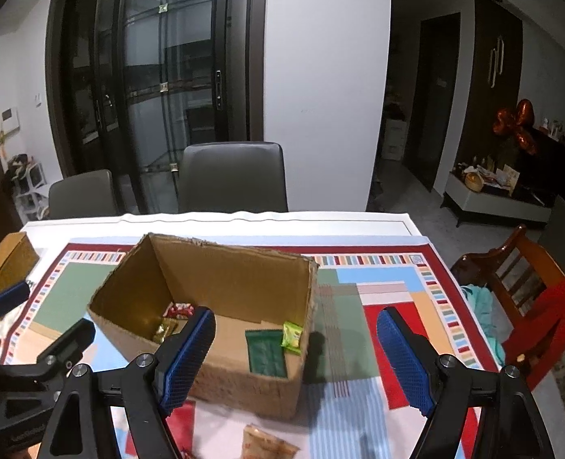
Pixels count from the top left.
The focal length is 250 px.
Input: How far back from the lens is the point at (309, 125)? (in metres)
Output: 1.176 m
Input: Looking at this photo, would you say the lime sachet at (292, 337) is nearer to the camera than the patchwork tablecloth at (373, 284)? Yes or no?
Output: yes
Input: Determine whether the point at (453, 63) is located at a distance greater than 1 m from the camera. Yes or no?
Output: yes
